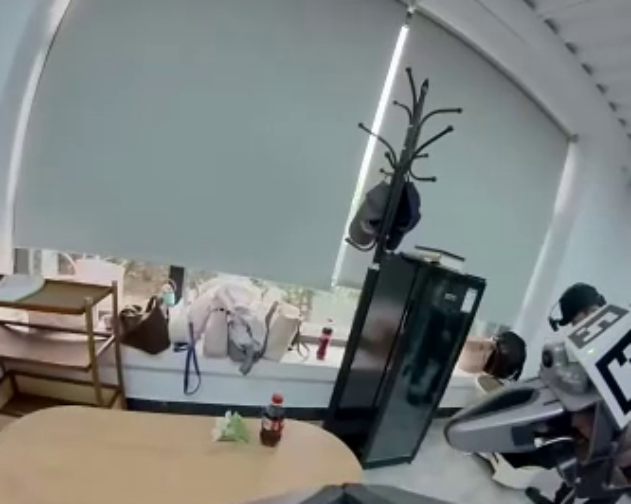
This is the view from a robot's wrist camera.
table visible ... Yes
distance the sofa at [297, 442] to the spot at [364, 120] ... Not in the image
